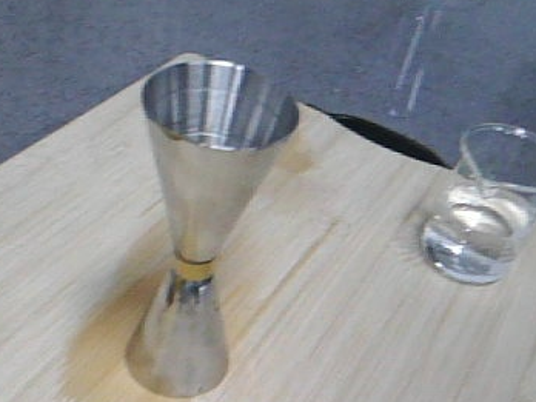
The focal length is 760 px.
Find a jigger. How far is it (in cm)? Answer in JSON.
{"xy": [196, 230], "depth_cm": 24.1}
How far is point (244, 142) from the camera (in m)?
0.245
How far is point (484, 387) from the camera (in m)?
0.319
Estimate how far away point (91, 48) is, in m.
0.495
